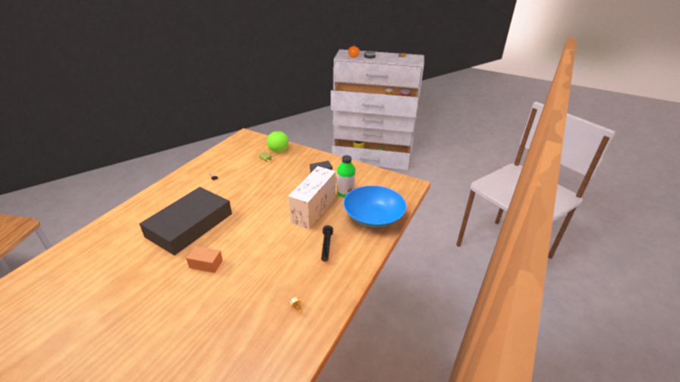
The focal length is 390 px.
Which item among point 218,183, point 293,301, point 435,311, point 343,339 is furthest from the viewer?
point 435,311

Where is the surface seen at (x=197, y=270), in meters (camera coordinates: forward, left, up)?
(0.982, 0.361, -0.203)

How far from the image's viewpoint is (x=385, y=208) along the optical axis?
119.1cm

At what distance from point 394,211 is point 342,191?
17.6 centimetres

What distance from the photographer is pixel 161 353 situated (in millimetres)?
801

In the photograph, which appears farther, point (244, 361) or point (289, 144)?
point (289, 144)

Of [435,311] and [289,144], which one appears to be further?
[435,311]

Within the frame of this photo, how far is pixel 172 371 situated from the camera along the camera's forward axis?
0.77 meters

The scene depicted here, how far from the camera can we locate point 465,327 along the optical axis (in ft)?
6.37

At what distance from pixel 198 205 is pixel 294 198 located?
285 mm

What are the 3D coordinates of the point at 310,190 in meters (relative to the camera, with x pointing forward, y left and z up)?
(1.096, 0.083, 0.001)

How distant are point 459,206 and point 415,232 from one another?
0.45 m

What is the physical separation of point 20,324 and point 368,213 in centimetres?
87.8

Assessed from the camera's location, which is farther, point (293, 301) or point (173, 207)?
point (173, 207)

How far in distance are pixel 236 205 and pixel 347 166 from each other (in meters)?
0.36

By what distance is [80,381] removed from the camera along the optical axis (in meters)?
0.75

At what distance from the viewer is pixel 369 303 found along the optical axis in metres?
2.05

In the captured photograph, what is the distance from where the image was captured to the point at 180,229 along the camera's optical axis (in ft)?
3.38

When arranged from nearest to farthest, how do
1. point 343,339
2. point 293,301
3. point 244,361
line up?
point 244,361
point 293,301
point 343,339

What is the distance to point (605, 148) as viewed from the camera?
1.88 metres

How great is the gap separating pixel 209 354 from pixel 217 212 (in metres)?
0.42

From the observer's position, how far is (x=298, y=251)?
104.4 cm

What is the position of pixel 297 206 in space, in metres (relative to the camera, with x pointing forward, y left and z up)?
(1.083, 0.120, -0.043)
